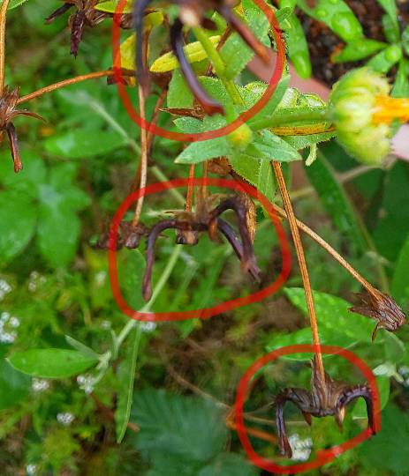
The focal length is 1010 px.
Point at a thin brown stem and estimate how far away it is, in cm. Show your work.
Pixel: (301, 264)
Edge pixels: (278, 163), (324, 380)
Size in the image = √((324 - 278)² + (380 - 163)²) = 222 px
True size ≈ 4.0 cm
Depth = focal length · true size / size in the image = 1010 · 4.0 / 222 = 18.2 cm
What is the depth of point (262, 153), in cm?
17.0
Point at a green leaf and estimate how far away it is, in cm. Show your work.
Pixel: (126, 384)
Edge pixels: (117, 442), (136, 323)
Size in the image = √((136 - 117)² + (442 - 323)²) = 121 px
True size ≈ 2.7 cm
Depth = focal length · true size / size in the image = 1010 · 2.7 / 121 = 22.5 cm
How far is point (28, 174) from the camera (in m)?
0.279
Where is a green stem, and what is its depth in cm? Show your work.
Pixel: (154, 294)
Edge pixels: (117, 348), (181, 245)
Size in the image = √((181 - 117)² + (348 - 245)²) = 121 px
True size ≈ 2.9 cm
Depth = focal length · true size / size in the image = 1010 · 2.9 / 121 = 24.2 cm
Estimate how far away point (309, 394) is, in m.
0.179
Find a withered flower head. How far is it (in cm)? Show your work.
Pixel: (212, 227)
Edge pixels: (147, 249), (253, 218)
Size in the image = √((253 - 147)² + (249 - 218)²) = 110 px
True size ≈ 1.8 cm
Depth = focal length · true size / size in the image = 1010 · 1.8 / 110 = 16.5 cm
